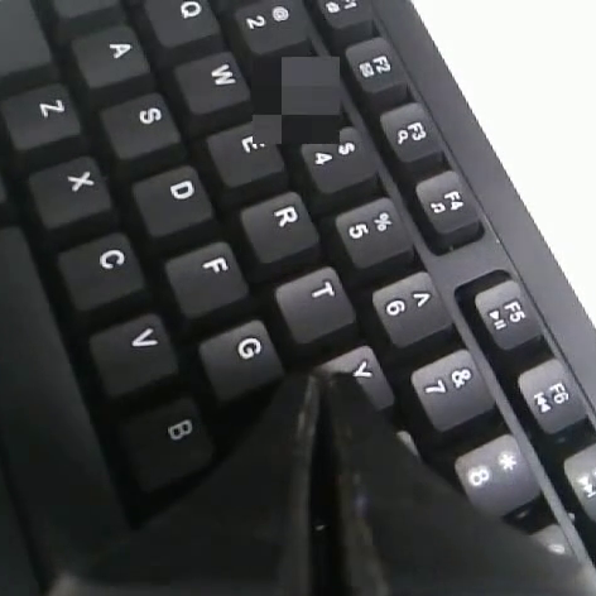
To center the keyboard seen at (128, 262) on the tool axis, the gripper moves 4 centimeters to the left and 3 centimeters up.
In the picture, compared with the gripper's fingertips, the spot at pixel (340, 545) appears lower.
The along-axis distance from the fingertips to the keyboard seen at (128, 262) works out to 2 centimeters.
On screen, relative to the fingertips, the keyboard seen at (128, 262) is higher.
